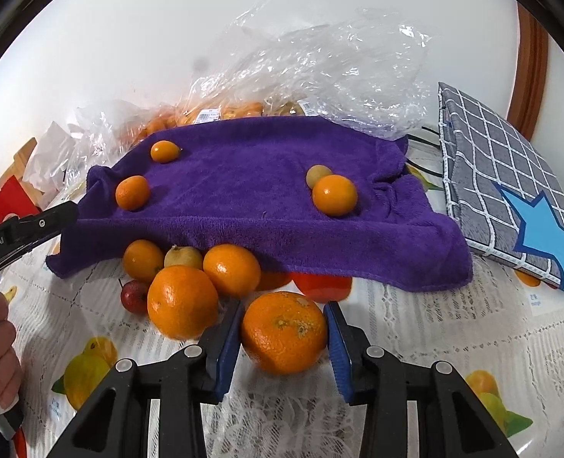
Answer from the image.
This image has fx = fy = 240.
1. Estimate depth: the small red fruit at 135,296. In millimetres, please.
127 millimetres
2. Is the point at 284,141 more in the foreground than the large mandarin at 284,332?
no
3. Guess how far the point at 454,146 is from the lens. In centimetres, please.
21.9 centimetres
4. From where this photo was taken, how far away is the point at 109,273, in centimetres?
16.6 centimetres
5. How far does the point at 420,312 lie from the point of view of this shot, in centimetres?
12.4 centimetres
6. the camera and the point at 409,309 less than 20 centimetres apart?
yes
